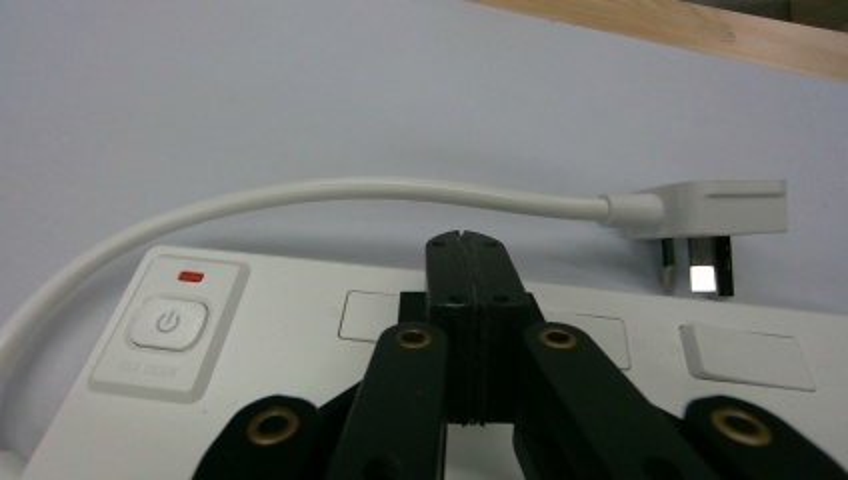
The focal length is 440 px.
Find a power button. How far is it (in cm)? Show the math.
Location: (169, 321)
Edge pixels: (134, 319), (202, 328)
Size in pixels = sqrt((202 - 134)**2 + (328 - 319)**2) = 69 px
True size ~ 1.8 cm
Distance from the camera = focal length * true size / size in pixels = 440 * 1.8 / 69 = 11.5 cm
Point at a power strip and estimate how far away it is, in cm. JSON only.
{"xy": [239, 327], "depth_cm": 11.2}
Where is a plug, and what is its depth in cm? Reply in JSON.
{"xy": [717, 209], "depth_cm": 12.4}
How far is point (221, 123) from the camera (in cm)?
19.3
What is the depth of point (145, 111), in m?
0.198
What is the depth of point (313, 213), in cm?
16.5
